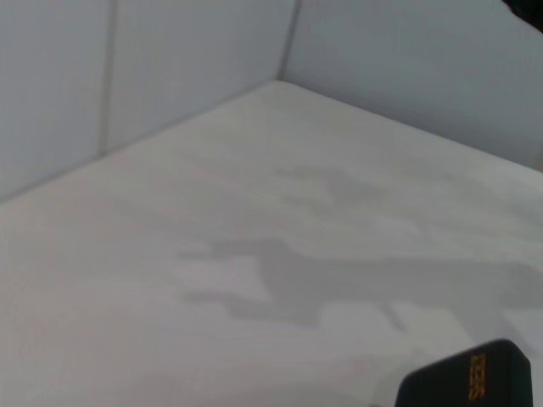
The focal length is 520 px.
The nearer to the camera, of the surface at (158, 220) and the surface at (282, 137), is the surface at (158, 220).
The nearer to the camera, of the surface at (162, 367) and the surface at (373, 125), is the surface at (162, 367).
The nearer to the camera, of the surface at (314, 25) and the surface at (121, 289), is the surface at (121, 289).
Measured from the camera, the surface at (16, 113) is 13.7 inches away.
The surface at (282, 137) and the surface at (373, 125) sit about 6.4 inches from each other.
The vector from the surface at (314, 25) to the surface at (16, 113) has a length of 18.9 inches.
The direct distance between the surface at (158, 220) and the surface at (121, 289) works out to 3.3 inches.
